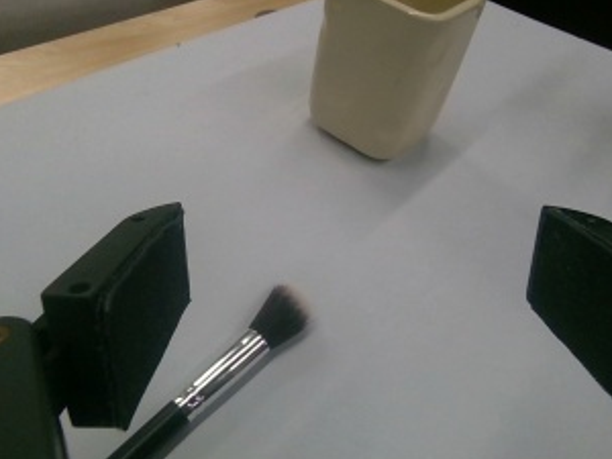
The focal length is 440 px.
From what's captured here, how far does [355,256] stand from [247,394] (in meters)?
0.10

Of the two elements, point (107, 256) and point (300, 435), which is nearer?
point (107, 256)

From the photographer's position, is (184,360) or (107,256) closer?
(107,256)

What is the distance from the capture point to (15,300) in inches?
8.36

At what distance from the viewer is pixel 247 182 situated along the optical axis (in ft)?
0.95

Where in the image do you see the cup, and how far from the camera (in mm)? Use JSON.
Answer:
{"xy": [392, 66], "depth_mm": 261}

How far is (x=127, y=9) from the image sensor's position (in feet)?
6.18

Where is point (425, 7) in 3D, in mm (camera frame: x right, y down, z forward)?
(82, -154, 301)

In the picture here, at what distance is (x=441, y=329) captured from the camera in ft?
0.77

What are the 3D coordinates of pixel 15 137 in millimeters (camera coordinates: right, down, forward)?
(-187, -59, 286)

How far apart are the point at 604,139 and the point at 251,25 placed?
343 mm

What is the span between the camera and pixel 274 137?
323 mm

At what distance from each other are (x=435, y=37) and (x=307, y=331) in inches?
6.84

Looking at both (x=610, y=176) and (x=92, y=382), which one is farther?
(x=610, y=176)

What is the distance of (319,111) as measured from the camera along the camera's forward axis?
1.034 feet

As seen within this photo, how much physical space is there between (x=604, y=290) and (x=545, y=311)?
0.02 metres

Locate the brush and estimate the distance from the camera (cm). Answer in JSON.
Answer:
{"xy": [237, 364], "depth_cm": 20.4}

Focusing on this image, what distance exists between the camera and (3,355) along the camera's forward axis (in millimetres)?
61

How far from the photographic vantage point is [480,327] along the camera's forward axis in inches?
9.40
